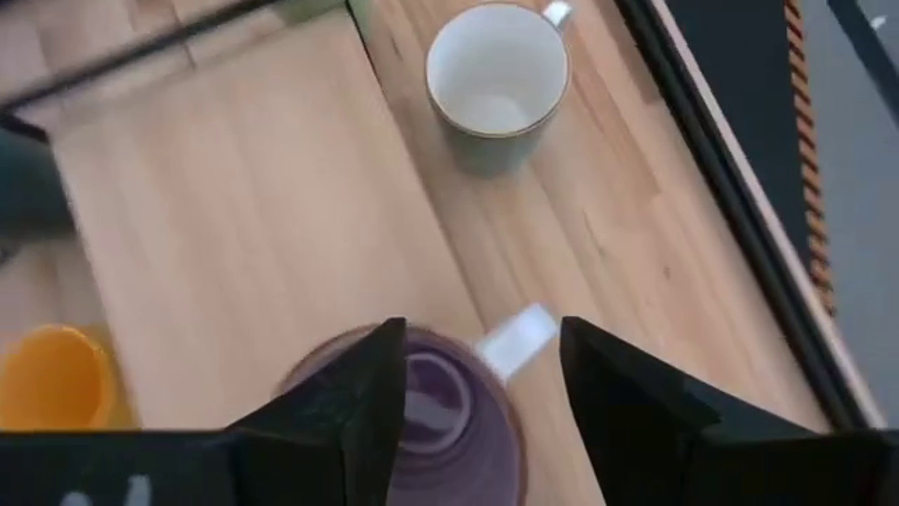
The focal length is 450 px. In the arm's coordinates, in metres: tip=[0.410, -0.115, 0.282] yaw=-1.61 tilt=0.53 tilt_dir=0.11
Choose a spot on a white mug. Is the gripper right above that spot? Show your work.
White mug: pixel (497, 70)
Where the gripper would land: (487, 331)
Offset right in the picture ≈ 0.009 m
Offset up in the picture ≈ 0.167 m
Picture right, in the arm's axes = (cos(yaw), sin(yaw)) = (cos(-1.61), sin(-1.61)) = (-0.039, -0.999)
Picture up, in the arm's axes = (-sin(yaw), cos(yaw)) = (0.999, -0.039)
Move = offset right * picture right + offset up * picture up = 0.009 * (-0.039, -0.999) + 0.167 * (0.999, -0.039) = (0.166, -0.016) m
Target = tip + move = (0.410, -0.115) + (0.166, -0.016) = (0.576, -0.131) m
Length of the move = sqrt(0.166^2 + (-0.016)^2) = 0.167 m
Lined up (within 0.02 m)? 0.167 >= 0.02, so no
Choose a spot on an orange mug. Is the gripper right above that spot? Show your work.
Orange mug: pixel (61, 385)
Where the gripper would land: (487, 331)
Offset right in the picture ≈ -0.330 m
Offset up in the picture ≈ -0.043 m
Picture right, in the arm's axes = (cos(yaw), sin(yaw)) = (cos(-1.61), sin(-1.61)) = (-0.039, -0.999)
Picture up, in the arm's axes = (-sin(yaw), cos(yaw)) = (0.999, -0.039)
Move = offset right * picture right + offset up * picture up = -0.330 * (-0.039, -0.999) + (-0.043) * (0.999, -0.039) = (-0.030, 0.331) m
Target = tip + move = (0.410, -0.115) + (-0.030, 0.331) = (0.380, 0.216) m
Length of the move = sqrt((-0.030)^2 + 0.331^2) = 0.332 m
Lined up (within 0.02 m)? 0.332 >= 0.02, so no
